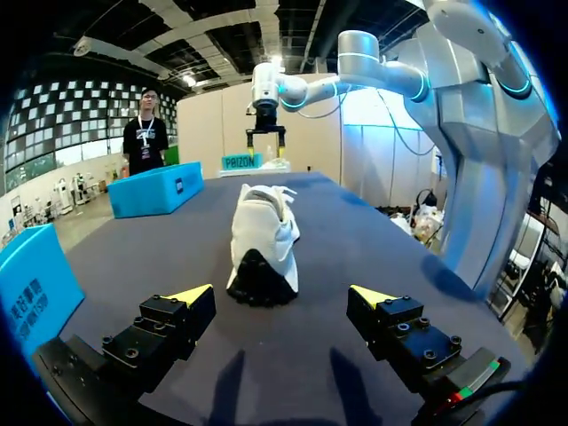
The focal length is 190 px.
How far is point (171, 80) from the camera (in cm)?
424.6
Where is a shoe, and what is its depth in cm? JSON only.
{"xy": [263, 280], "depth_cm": 20.3}
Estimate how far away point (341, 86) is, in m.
0.642
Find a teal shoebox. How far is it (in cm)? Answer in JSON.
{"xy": [153, 193], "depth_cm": 50.8}
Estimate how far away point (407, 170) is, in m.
2.163
